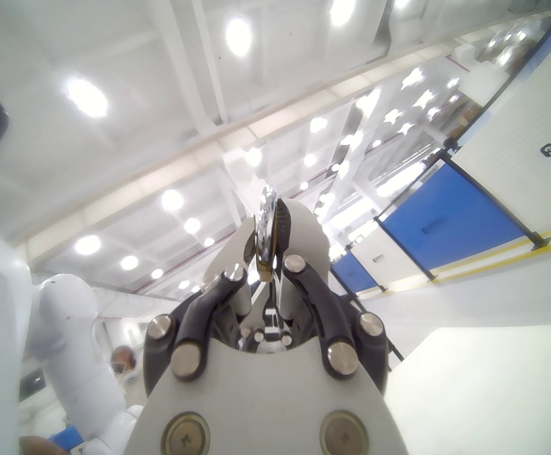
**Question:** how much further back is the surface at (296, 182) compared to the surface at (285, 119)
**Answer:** Something like 2.13 m.

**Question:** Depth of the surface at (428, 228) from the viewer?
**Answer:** The depth is 2.34 m.

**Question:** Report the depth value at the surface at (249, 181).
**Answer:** Roughly 3.52 m from the viewpoint.

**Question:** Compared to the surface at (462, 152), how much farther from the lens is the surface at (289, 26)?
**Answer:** I'd say 0.88 m.

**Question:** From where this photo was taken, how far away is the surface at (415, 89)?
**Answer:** 4.58 m from the camera.

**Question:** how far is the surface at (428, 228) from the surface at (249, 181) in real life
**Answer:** Best guess: 2.62 m.

